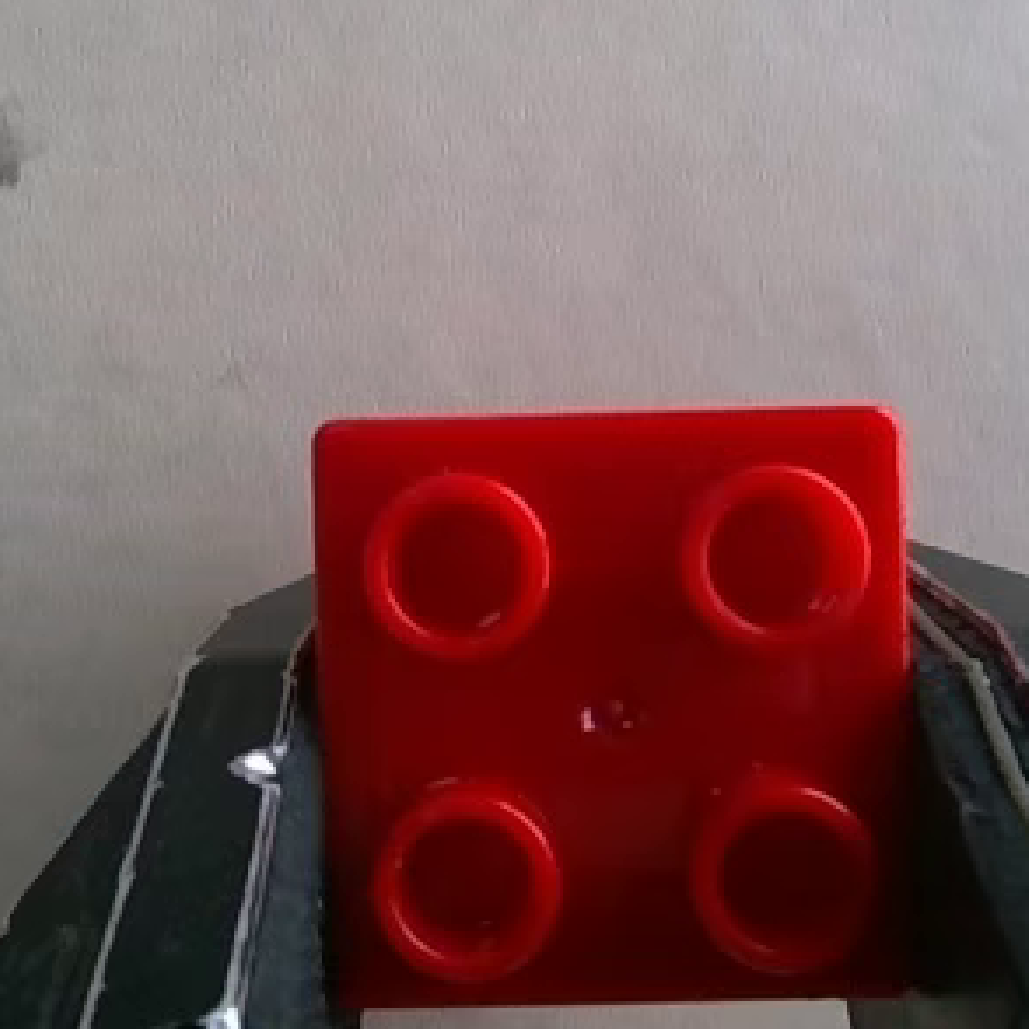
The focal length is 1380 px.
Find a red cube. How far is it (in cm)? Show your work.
Pixel: (614, 642)
Edge pixels: (605, 414), (622, 998)
Apparent size = √((622 - 605)² + (998 - 414)²) = 584 px
Physical size ≈ 3.1 cm
Distance = focal length × physical size / apparent size = 1380 × 3.1 / 584 = 7.3 cm
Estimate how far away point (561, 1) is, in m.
0.129
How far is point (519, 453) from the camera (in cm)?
7.4
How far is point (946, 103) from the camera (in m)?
0.131
